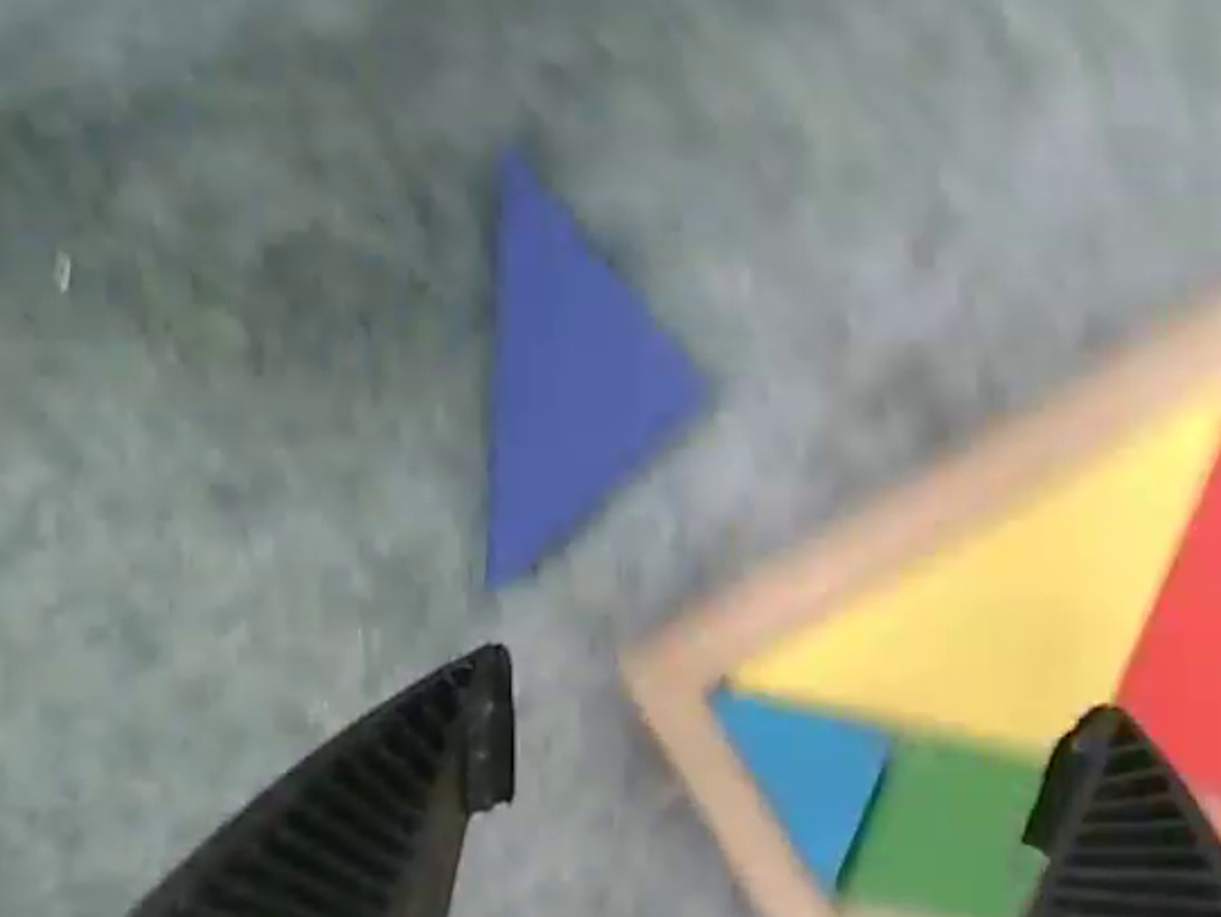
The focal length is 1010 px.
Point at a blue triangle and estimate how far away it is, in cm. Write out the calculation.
Location: (598, 386)
Edge pixels: (496, 370), (699, 377)
Size in pixels = sqrt((699 - 496)**2 + (377 - 370)**2) = 203 px
Real size ~ 3.2 cm
Depth = focal length * real size / size in pixels = 1010 * 3.2 / 203 = 15.9 cm
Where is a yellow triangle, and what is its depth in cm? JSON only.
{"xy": [1008, 631], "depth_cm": 17.9}
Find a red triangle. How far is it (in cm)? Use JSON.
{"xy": [1208, 688], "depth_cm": 18.6}
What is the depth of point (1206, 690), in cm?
18.6
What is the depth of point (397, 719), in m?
0.110
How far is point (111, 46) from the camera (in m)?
0.147
